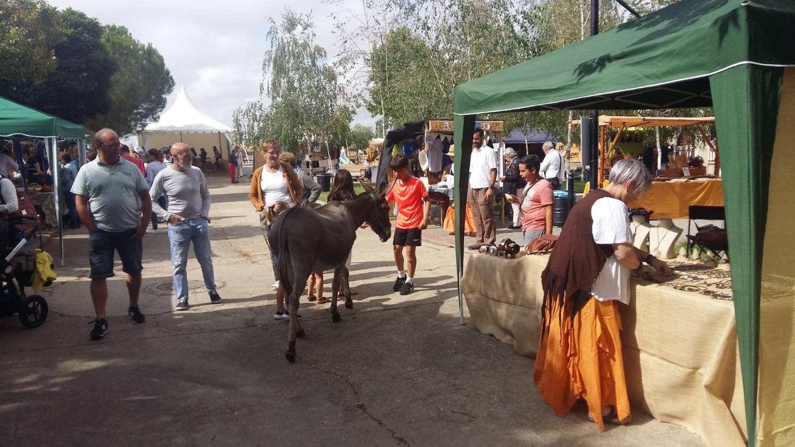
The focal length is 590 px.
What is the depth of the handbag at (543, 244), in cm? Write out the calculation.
Endpoints: (525, 250), (558, 236)
Physical size ≈ 32.0 cm
Size in pixels = √((558 - 525)² + (250 - 236)²) = 36 px
Depth = focal length × physical size / size in pixels = 590 × 32.0 / 36 = 524.4 cm
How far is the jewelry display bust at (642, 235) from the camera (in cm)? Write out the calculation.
Endpoints: (641, 216), (638, 248)
Physical size ≈ 29.3 cm
Size in pixels = √((641 - 638)² + (248 - 216)²) = 32 px
Depth = focal length × physical size / size in pixels = 590 × 29.3 / 32 = 540.2 cm
